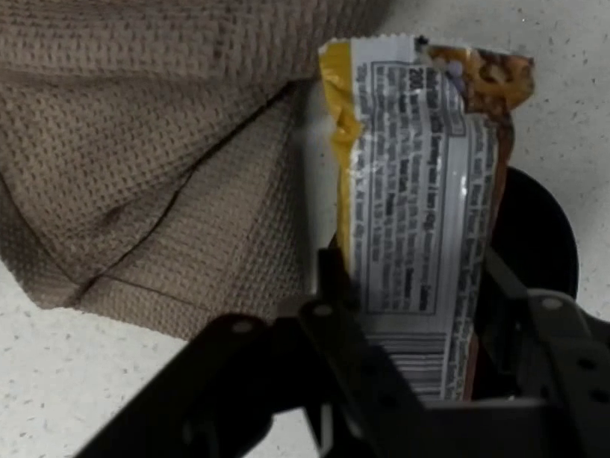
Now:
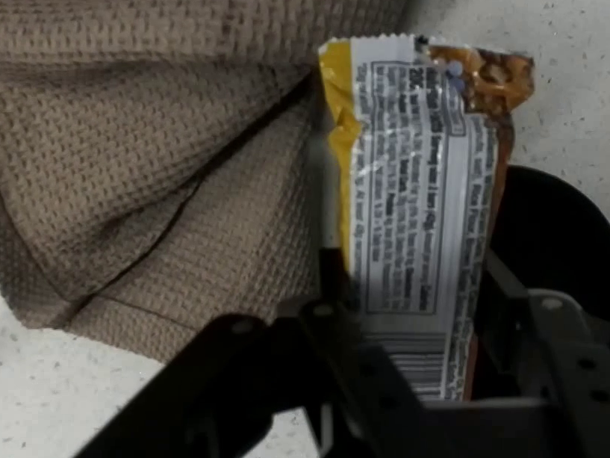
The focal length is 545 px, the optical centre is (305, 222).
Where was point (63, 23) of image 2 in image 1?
[62, 40]
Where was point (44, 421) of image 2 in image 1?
[59, 385]
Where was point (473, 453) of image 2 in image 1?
on the gripper
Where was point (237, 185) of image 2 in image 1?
[227, 174]
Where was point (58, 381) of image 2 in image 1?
[70, 350]
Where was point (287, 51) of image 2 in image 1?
[273, 72]
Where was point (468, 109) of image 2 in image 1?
moved
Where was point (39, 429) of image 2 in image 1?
[55, 392]
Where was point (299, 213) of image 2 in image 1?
[285, 200]
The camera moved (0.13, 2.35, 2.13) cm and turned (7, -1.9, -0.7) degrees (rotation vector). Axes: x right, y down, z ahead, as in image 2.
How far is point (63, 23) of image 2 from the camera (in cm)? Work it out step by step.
In image 1: (62, 40)
Lens distortion: small
Without the rotation = (62, 40) rotated by (-7, 1.9, 0.7) degrees = (92, 111)
Disparity in y = 111 - 23 = 88 px
Pixels from centre = 111 - 222 = -111 px
Depth = (focal length * move down - pixels from centre * move ahead) / disparity = (545 * 2.35 - (-111) * 2.13) / 88 = (1280.75 - (-236.43)) / 88 = 1517.18 / 88 = 17.2 cm
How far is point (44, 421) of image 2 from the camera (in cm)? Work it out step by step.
In image 1: (59, 385)
Lens distortion: small
Without the rotation = (59, 385) rotated by (-7, 1.9, 0.7) degrees = (68, 455)
Disparity in y = 455 - 421 = 34 px
Pixels from centre = 455 - 222 = 233 px
Depth = (focal length * move down - pixels from centre * move ahead) / disparity = (545 * 2.35 - 233 * 2.13) / 34 = (1280.75 - 496.29) / 34 = 784.46 / 34 = 23.1 cm
